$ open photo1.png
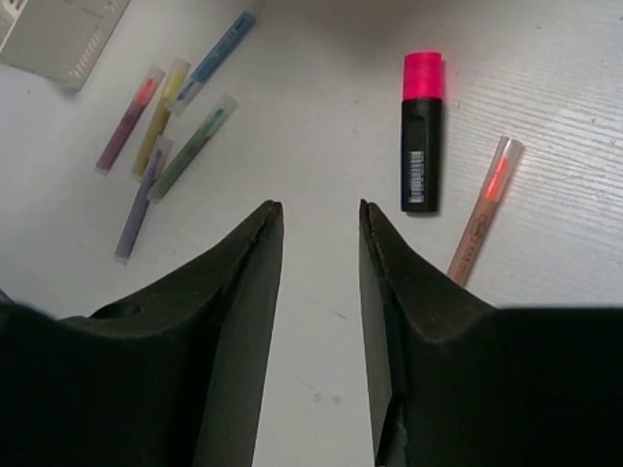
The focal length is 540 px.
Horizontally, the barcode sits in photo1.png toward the right.
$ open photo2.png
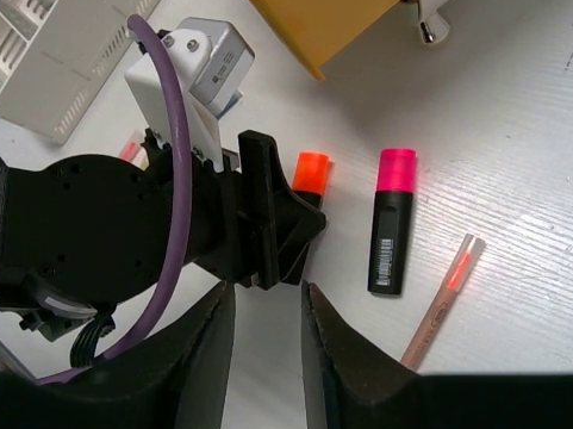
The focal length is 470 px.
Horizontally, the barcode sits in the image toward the right.
